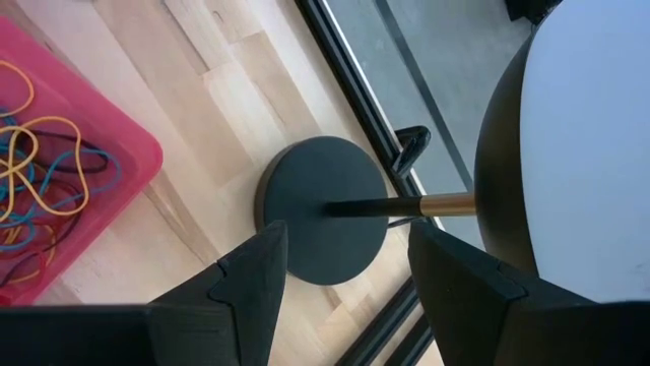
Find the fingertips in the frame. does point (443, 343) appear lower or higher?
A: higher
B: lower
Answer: B: lower
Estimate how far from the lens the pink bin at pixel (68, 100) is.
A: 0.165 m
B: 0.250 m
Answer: B: 0.250 m
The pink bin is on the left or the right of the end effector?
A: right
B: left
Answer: B: left
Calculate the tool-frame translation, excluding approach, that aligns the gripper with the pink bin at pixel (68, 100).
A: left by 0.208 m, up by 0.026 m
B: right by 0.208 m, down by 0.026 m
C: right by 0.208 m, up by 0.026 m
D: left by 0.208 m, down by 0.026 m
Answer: A: left by 0.208 m, up by 0.026 m
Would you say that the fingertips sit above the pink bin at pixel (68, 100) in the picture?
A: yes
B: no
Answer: B: no
